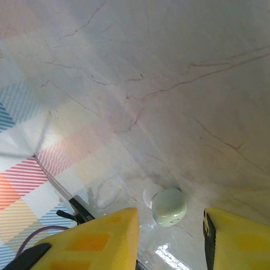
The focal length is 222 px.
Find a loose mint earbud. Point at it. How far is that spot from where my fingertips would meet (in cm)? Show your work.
Where the fingertips would meet: at (170, 219), depth ~ 9.3 cm
Loose mint earbud: at (169, 206), depth ~ 10.1 cm
Forward = object depth - fingertip depth = 10.1 - 9.3 = 0.8 cm
Right of the fingertips ~ -0.1 cm
Down from the fingertips ~ -0.3 cm
Distance = sqrt(forward**2 + right**2 + down**2) = sqrt(0.8**2 + (-0.1)**2 + (-0.3)**2) = 0.9 cm
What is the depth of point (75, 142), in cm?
19.1
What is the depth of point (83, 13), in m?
0.083
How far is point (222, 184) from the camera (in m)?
0.078
